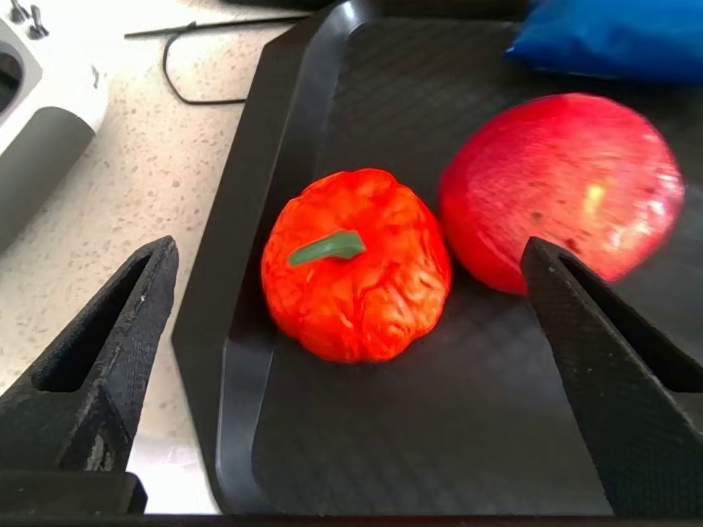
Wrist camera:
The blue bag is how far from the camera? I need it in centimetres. 26 cm
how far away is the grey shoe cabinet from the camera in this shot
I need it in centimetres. not in the image
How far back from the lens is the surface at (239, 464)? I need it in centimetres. 21 cm
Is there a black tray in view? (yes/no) yes
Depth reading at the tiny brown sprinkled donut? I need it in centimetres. not visible
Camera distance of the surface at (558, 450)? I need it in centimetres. 21 cm
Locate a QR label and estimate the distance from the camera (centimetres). QR label not found
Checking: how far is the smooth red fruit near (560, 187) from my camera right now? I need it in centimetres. 19 cm
